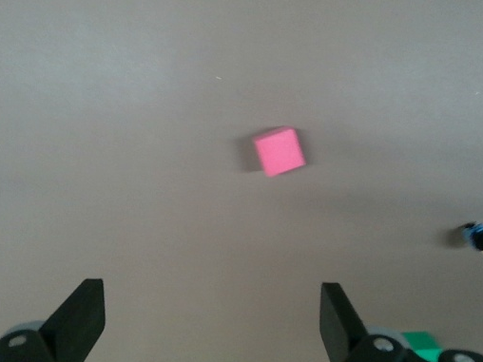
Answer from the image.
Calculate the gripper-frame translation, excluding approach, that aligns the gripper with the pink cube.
Right by 7.3 cm, then up by 5.1 cm

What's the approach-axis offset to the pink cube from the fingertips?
About 40.1 cm

